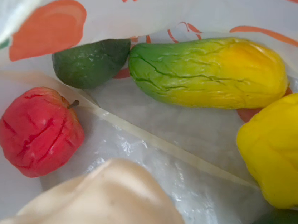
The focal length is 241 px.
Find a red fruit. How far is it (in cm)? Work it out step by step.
Pixel: (39, 132)
Opposite edges: (16, 98), (60, 166)
Size in the image = sqrt((60 - 16)**2 + (166 - 98)**2) = 81 px
Physical size ~ 6.7 cm
Depth = focal length * physical size / size in the image = 241 * 6.7 / 81 = 19.9 cm
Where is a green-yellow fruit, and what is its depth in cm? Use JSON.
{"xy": [206, 71], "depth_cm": 18.0}
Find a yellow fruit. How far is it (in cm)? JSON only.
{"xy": [281, 149], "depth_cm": 14.5}
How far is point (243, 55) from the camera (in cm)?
17.2
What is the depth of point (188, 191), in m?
0.201
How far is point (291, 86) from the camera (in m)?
0.177
